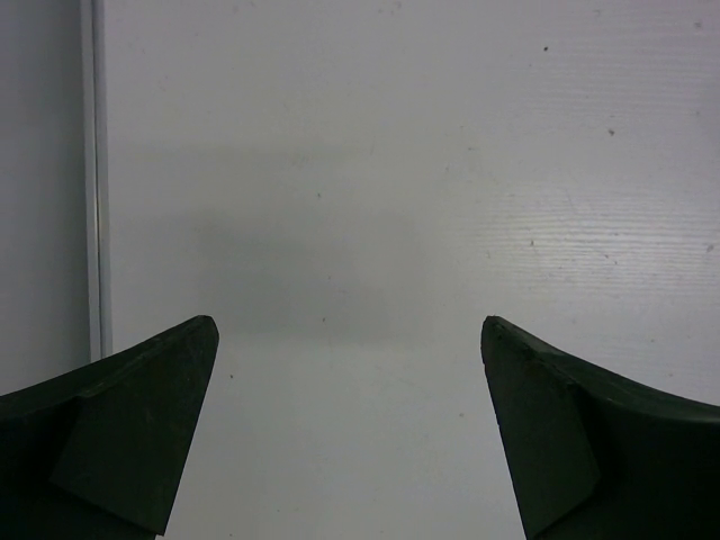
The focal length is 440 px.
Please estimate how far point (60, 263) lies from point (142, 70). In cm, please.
around 18.1 cm
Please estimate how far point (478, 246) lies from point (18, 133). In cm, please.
around 38.0 cm
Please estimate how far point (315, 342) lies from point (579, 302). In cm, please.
around 18.9 cm
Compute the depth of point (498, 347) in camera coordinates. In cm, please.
around 13.0 cm
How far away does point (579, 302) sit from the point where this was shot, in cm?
around 29.9 cm
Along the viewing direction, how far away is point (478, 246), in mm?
around 303 mm
